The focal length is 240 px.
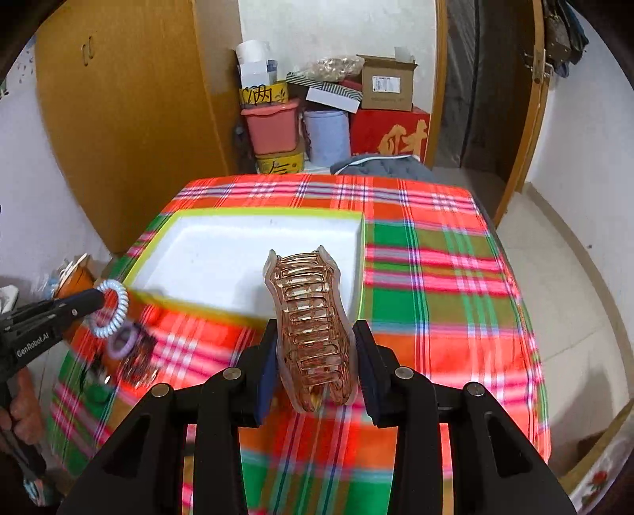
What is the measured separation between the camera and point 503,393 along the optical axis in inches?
6.04

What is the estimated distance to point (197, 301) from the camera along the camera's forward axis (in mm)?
250

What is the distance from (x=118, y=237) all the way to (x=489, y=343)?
1330mm

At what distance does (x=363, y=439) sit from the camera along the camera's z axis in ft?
0.501

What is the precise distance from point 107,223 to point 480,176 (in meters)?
2.367

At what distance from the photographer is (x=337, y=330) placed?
0.110 m

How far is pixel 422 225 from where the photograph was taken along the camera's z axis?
31.2cm

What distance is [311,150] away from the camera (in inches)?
38.86

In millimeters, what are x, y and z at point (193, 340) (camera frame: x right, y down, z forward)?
(-125, 76, 218)

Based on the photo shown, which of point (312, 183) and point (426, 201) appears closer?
point (426, 201)

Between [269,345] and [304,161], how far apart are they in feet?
3.385

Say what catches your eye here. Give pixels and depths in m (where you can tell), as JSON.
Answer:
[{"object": "wooden wardrobe", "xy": [130, 119], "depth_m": 0.507}, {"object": "door", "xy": [527, 119]}]

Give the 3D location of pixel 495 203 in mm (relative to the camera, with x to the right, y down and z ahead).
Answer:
(1183, -414, 1239)

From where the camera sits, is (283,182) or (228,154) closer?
(283,182)

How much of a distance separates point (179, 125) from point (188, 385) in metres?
0.733

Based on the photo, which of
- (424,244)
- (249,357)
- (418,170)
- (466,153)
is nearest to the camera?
(249,357)

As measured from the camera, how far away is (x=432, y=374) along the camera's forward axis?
0.181 metres

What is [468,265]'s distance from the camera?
0.259 m
